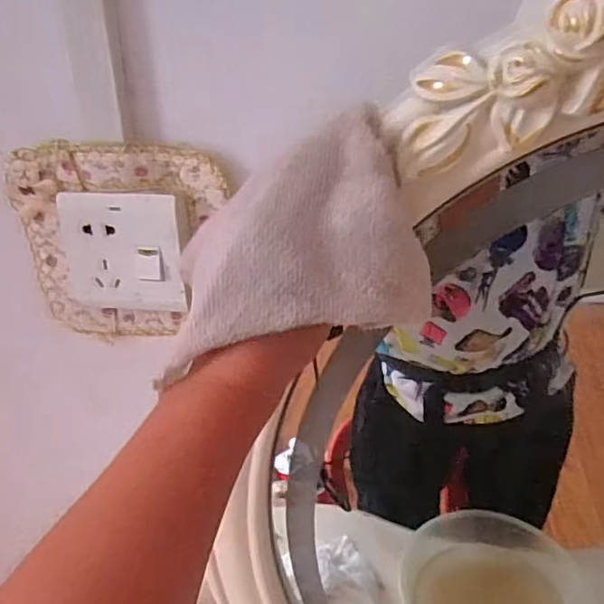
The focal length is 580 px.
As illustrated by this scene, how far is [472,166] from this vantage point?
0.259 metres

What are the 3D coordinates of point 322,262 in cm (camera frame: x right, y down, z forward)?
(0.9, -1.7, 24.4)

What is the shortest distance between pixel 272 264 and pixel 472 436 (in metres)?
0.866

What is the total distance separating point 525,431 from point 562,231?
0.481 meters

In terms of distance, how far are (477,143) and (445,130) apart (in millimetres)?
17

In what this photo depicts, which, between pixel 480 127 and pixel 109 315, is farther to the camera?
pixel 109 315

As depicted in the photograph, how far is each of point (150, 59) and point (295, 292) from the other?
21.8 centimetres

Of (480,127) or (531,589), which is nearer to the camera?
(480,127)

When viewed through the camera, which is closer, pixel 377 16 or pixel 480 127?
pixel 480 127

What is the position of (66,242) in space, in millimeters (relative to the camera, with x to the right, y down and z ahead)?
(-168, -42, 411)

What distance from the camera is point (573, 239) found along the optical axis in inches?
25.08

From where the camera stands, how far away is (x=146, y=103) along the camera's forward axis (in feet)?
1.226

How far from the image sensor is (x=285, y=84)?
40.0 cm

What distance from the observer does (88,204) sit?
38.7 centimetres

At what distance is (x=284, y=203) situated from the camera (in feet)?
0.809

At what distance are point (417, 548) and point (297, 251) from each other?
0.747m

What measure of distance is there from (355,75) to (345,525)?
742 mm

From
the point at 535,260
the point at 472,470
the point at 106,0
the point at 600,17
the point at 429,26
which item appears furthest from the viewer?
the point at 472,470

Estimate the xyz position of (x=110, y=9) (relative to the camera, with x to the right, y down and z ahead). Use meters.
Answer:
(-0.115, -0.176, 0.347)

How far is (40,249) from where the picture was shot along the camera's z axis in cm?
42.8

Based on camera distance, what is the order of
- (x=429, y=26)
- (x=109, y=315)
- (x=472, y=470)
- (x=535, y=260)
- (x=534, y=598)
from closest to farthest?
(x=429, y=26) < (x=109, y=315) < (x=535, y=260) < (x=534, y=598) < (x=472, y=470)

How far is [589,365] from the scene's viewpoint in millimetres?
2023

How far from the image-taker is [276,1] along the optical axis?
0.379m
